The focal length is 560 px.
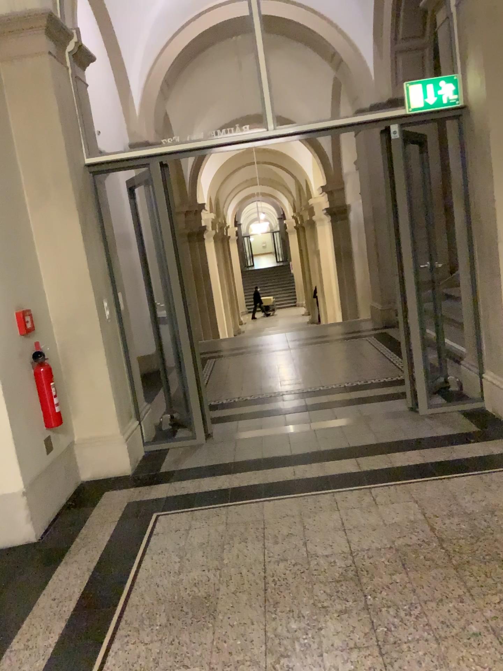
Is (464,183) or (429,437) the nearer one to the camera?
(429,437)

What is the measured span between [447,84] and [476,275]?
1.33 metres

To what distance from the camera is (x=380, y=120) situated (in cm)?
388

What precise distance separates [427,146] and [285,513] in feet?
10.2

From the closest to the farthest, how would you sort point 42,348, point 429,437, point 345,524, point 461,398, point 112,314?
point 345,524
point 42,348
point 429,437
point 112,314
point 461,398

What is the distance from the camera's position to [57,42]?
3531 millimetres

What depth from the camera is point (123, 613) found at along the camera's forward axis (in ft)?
7.60

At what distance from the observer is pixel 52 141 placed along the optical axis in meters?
3.56

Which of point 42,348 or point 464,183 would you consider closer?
point 42,348

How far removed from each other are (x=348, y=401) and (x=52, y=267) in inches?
103

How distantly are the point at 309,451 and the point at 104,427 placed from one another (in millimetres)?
1424

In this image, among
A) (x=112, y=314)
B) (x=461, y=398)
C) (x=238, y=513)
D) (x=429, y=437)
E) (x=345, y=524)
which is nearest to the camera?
(x=345, y=524)

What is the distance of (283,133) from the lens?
3.91 meters

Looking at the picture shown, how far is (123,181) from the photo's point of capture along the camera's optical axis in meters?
4.36

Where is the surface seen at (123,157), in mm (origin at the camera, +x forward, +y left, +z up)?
(3926, 897, 1205)

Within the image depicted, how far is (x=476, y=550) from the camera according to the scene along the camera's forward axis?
7.91 ft

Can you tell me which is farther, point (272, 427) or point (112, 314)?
point (272, 427)

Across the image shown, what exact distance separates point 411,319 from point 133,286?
7.54ft

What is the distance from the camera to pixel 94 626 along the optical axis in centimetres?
227

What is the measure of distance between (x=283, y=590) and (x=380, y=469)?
124 centimetres

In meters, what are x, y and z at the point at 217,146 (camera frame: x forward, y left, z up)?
(3.93, 0.23, 1.28)

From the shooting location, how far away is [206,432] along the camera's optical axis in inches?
175

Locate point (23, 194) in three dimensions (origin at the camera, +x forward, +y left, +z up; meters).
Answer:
(3.50, 1.43, 0.84)
